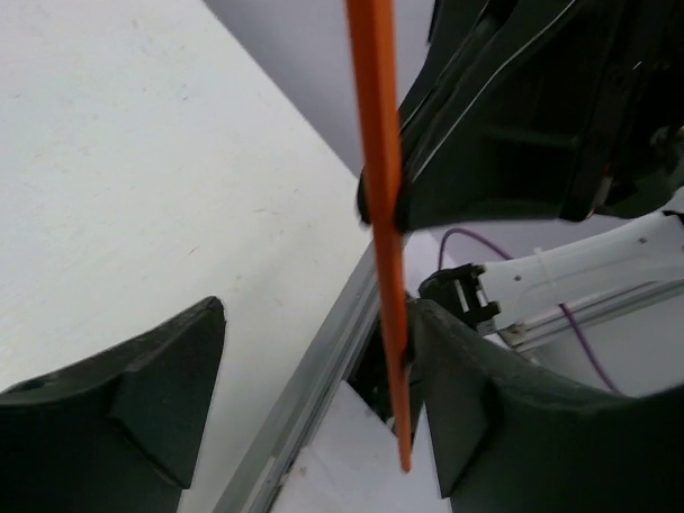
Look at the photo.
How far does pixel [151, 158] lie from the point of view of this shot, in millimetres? 445mm
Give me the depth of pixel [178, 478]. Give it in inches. 4.1in
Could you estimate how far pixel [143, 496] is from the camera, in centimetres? 8.7cm
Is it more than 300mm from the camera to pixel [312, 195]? Yep
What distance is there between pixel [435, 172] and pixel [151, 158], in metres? 0.415m
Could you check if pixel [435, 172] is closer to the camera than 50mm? Nope
